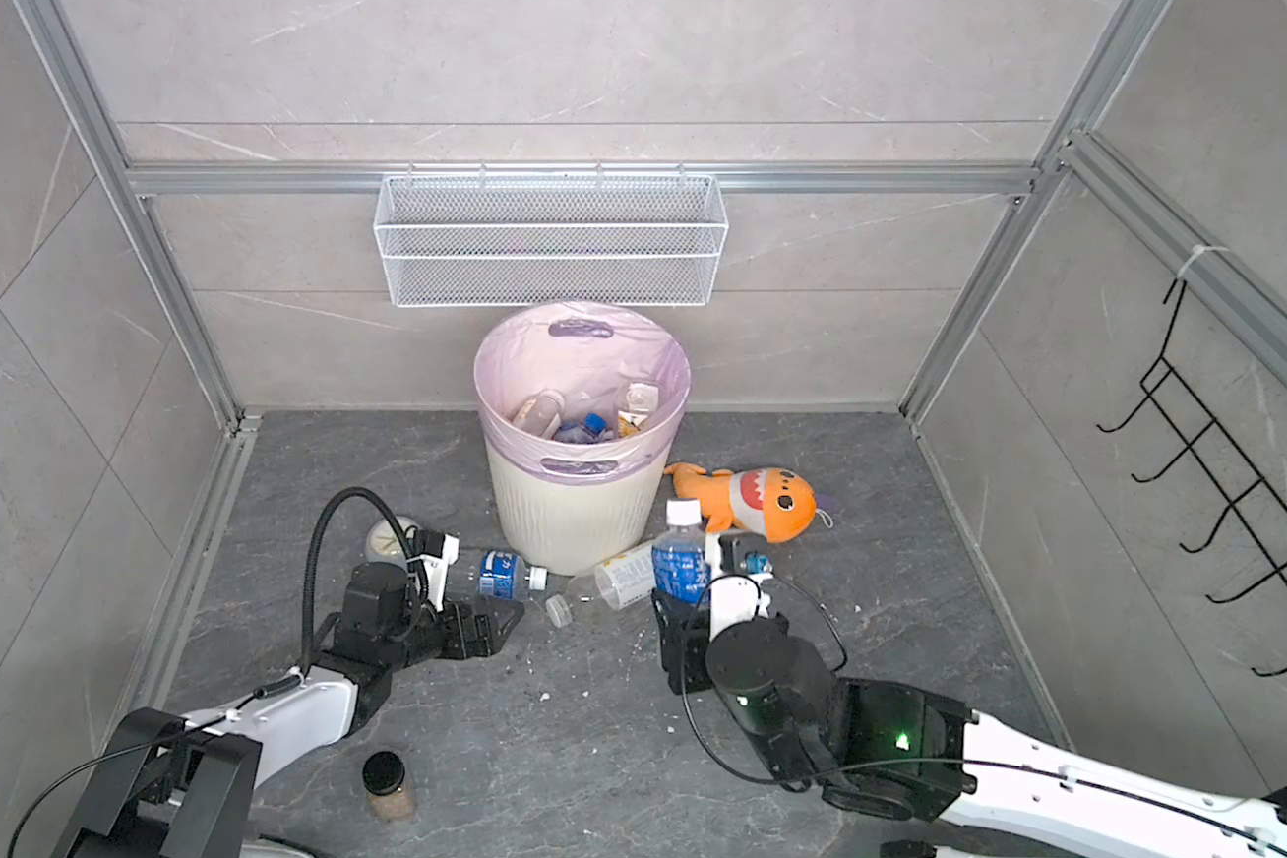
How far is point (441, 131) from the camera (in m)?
0.895
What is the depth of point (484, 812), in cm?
82.7
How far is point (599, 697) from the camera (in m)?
0.911
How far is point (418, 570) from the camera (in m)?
0.789
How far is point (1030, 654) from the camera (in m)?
1.005
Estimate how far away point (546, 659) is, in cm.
94.6
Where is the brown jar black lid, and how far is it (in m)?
(383, 772), 0.766 m
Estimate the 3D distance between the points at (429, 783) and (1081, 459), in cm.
91.6
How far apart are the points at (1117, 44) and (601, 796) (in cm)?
103.5
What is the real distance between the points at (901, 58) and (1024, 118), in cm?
19.1
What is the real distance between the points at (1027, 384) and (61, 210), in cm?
126.2
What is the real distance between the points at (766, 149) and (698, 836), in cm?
84.0
